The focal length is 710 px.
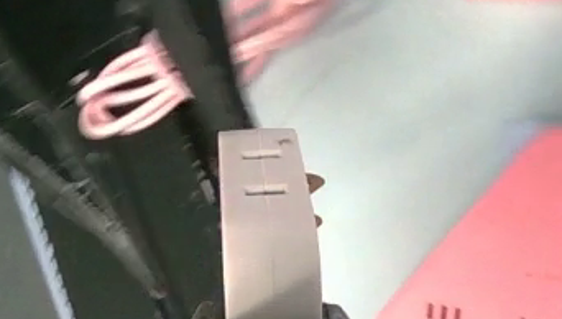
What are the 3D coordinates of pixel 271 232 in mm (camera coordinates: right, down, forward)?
(-2, 13, 124)

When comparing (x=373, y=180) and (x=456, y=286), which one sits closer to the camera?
(x=456, y=286)

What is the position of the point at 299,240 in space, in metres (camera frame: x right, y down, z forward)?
(0.003, 0.014, 0.124)

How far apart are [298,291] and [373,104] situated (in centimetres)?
29.3

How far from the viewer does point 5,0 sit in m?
0.19

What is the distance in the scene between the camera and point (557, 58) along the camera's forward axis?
1.215 ft

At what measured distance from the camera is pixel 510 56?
0.38 m

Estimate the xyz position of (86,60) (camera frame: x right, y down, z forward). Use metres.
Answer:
(-0.062, -0.031, 0.227)

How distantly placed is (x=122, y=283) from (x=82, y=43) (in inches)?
9.67

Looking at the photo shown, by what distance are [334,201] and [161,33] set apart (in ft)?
0.70

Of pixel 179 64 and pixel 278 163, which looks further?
pixel 179 64

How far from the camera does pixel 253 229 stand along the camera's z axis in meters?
0.12

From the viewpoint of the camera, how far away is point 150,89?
44.6 centimetres

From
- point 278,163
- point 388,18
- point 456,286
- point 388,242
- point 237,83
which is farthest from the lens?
point 388,18

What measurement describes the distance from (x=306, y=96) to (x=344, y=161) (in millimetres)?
48

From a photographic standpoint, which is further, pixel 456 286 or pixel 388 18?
pixel 388 18

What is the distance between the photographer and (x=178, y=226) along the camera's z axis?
17.08 inches

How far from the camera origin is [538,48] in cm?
37.6

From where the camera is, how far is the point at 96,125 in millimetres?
466

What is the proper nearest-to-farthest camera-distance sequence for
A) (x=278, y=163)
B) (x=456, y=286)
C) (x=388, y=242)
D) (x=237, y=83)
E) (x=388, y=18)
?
(x=278, y=163) < (x=237, y=83) < (x=456, y=286) < (x=388, y=242) < (x=388, y=18)

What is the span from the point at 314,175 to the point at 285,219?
0.27m

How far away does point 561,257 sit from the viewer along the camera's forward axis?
29.9cm

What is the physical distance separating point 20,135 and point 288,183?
0.270 ft
